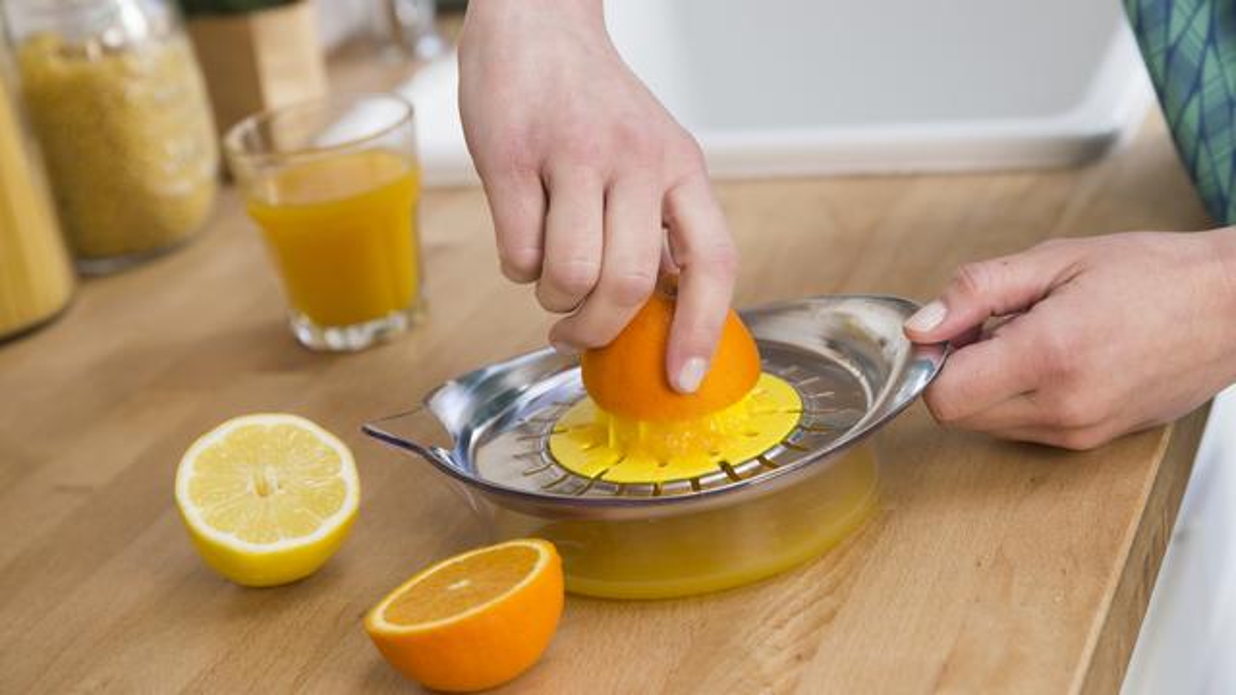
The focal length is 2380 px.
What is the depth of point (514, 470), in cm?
80.1
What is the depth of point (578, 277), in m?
0.757
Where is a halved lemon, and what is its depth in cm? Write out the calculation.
Position in the image: (267, 497)
Edges: (178, 506), (360, 487)
Size in the image = sqrt((360 - 178)^2 + (506 - 487)^2) = 183 px
Actual size ≈ 6.1 cm
Depth = focal length * actual size / size in the image = 2380 * 6.1 / 183 = 79.3 cm
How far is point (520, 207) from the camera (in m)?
0.779
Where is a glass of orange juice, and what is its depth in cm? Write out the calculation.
Position in the image: (337, 213)
Edges: (311, 101), (367, 346)
Size in the image = sqrt((367 - 311)^2 + (346 - 101)^2) = 251 px
Actual size ≈ 10.1 cm
Depth = focal length * actual size / size in the image = 2380 * 10.1 / 251 = 95.8 cm
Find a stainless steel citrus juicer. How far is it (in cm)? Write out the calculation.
Position in the image: (707, 504)
Edges: (371, 435), (933, 377)
Size in the image = sqrt((933 - 371)^2 + (435 - 377)^2) = 565 px
Actual size ≈ 18.7 cm
Depth = focal length * actual size / size in the image = 2380 * 18.7 / 565 = 78.8 cm
